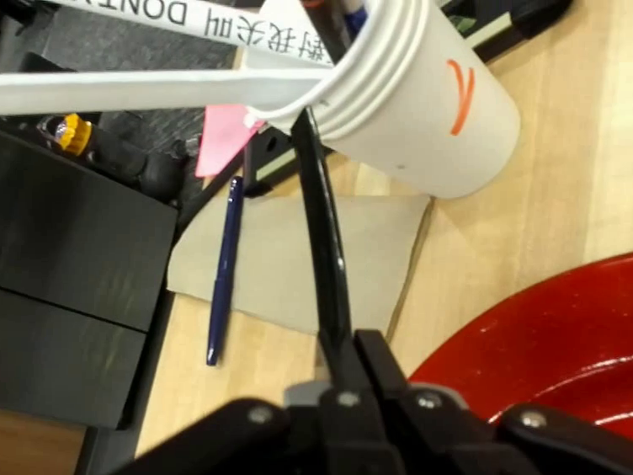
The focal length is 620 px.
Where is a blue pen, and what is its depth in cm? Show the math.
Location: (233, 213)
Edges: (213, 365), (237, 176)
Apparent size = sqrt((237 - 213)^2 + (365 - 176)^2) = 191 px
Physical size: about 14.1 cm
Depth = focal length * physical size / apparent size = 620 * 14.1 / 191 = 45.8 cm
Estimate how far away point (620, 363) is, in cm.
19.7
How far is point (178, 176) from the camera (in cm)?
283.7
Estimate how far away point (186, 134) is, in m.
3.094
